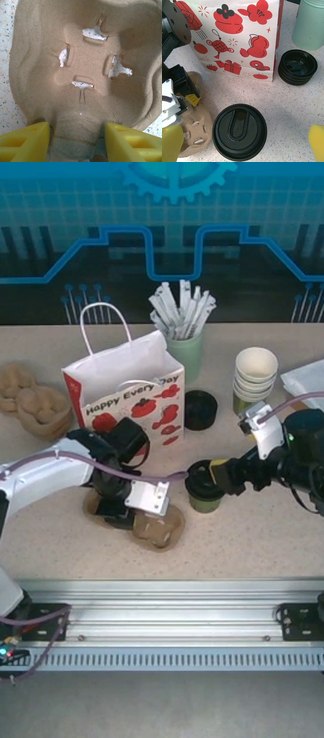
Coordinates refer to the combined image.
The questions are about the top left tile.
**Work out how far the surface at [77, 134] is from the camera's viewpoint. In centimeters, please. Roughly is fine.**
8

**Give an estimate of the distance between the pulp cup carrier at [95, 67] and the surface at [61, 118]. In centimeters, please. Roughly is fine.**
6

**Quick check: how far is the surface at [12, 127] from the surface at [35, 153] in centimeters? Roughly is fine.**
8

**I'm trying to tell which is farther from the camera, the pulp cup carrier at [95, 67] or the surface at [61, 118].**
pulp cup carrier at [95, 67]

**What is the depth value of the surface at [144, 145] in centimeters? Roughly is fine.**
7

